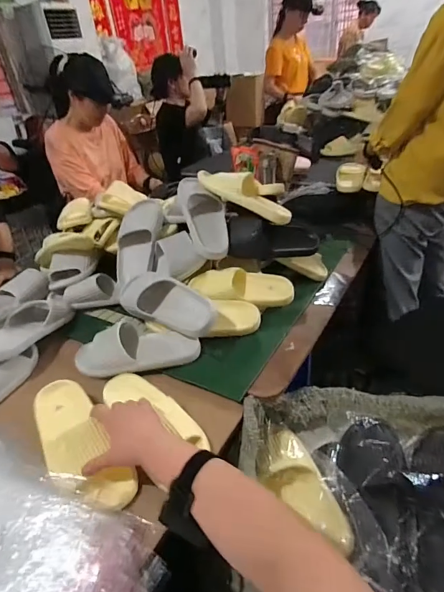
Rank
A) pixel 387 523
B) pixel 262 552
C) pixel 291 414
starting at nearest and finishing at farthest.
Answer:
pixel 262 552 < pixel 387 523 < pixel 291 414

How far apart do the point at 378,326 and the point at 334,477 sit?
0.868 metres

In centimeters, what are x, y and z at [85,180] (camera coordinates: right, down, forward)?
(-57.7, -48.5, 154.4)

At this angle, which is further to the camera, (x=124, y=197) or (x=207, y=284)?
(x=124, y=197)

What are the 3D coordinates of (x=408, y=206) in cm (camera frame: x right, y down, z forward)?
(58.9, -28.4, 117.4)

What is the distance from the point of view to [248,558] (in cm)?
36.0

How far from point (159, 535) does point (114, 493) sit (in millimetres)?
83

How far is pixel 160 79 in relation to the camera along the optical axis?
2.287 m

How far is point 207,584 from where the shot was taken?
0.623 m

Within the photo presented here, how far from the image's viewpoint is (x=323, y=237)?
1290 mm

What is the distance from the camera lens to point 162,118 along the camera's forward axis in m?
2.362

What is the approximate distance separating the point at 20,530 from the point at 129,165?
5.682 feet

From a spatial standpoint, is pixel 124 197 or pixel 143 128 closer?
pixel 124 197

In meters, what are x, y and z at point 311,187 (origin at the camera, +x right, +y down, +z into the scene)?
(0.360, -0.439, 1.498)

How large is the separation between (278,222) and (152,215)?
32.5 cm

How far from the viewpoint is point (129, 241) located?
94.1 cm

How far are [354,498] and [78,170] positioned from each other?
1.559 meters

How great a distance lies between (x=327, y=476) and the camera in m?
0.637

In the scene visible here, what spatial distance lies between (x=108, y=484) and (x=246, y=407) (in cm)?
25.9

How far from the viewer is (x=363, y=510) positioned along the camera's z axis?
1.863ft

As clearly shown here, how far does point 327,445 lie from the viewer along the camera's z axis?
2.267ft

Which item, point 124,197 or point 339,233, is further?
point 339,233

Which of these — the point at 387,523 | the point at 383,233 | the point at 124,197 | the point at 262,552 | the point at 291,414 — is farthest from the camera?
the point at 383,233
